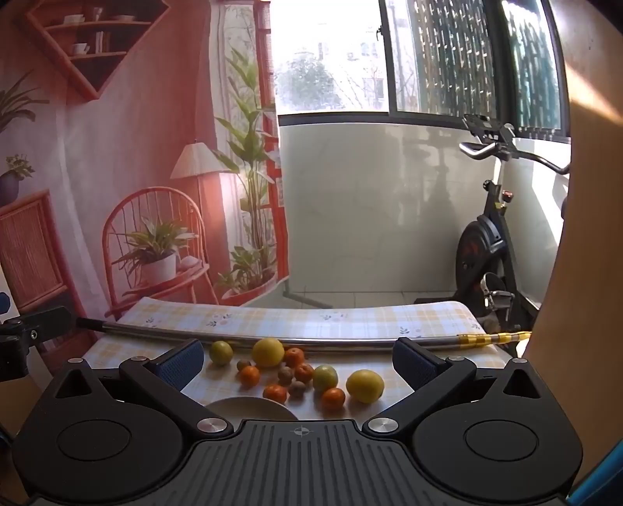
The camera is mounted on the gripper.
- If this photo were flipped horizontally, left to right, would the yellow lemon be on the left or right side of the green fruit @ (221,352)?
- left
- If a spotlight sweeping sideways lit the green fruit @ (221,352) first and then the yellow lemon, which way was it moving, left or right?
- right
